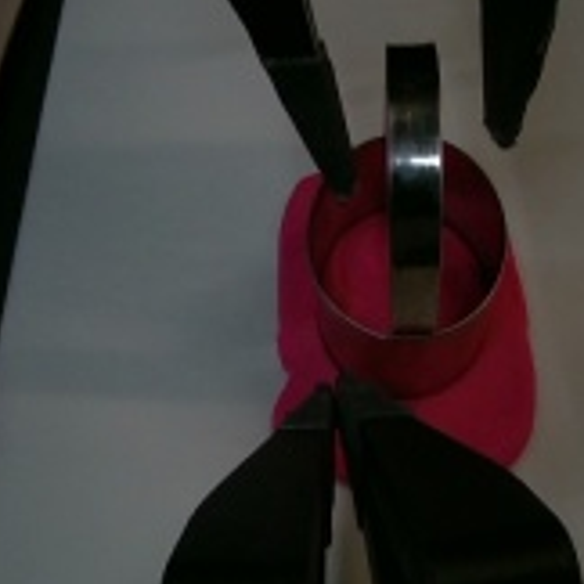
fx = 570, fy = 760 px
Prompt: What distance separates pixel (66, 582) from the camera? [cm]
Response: about 16.0 centimeters

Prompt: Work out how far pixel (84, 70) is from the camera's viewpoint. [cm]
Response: about 25.4 centimeters

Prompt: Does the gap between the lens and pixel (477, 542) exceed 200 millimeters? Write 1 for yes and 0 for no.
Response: 0

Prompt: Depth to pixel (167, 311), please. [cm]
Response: about 19.4 centimeters

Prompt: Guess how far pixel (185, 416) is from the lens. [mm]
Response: about 177 millimeters

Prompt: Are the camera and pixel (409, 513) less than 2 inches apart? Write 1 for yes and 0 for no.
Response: 0

